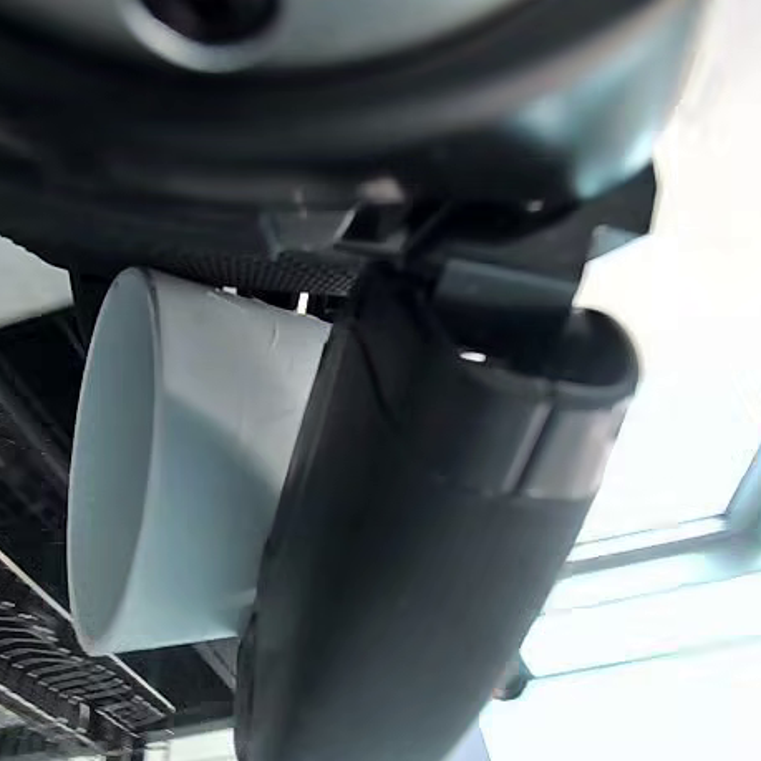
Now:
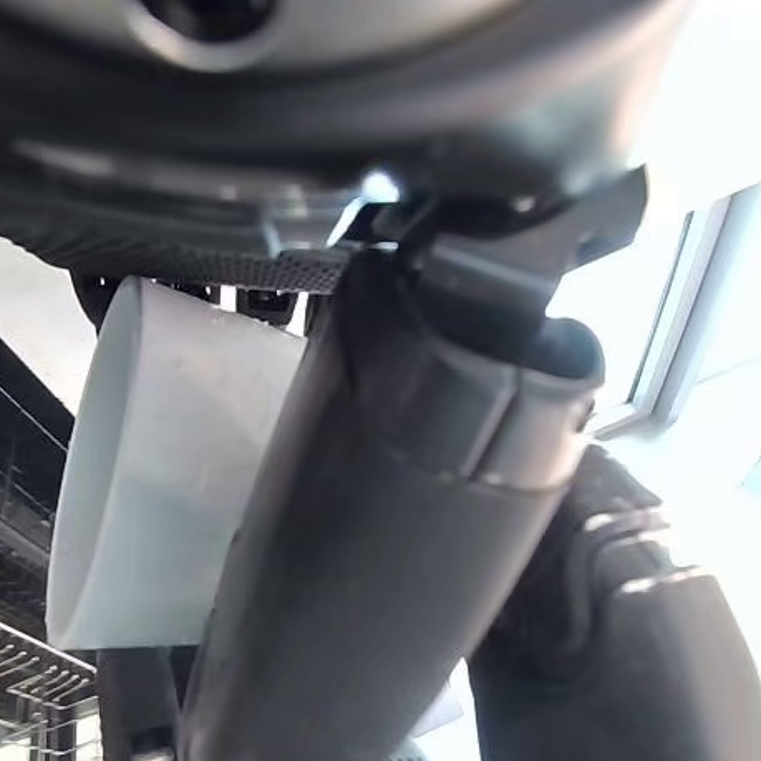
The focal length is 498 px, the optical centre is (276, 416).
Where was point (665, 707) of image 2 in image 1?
out of view
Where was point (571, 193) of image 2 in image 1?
on the gripper
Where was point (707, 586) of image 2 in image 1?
out of view
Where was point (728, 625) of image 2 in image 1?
out of view
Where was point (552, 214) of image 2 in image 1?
on the gripper
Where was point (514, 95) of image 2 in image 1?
on the gripper
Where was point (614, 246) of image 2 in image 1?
on the gripper
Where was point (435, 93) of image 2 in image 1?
on the gripper
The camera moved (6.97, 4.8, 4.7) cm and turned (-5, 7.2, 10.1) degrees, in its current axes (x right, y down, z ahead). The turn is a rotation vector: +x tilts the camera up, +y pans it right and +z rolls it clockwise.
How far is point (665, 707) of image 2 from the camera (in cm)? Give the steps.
Same point in image 1: out of view, so can't triangulate
Estimated depth ≈ 6.7 cm
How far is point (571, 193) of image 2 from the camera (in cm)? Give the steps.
Same point in image 1: it moves with the camera, so can't triangulate
Estimated depth ≈ 4.9 cm
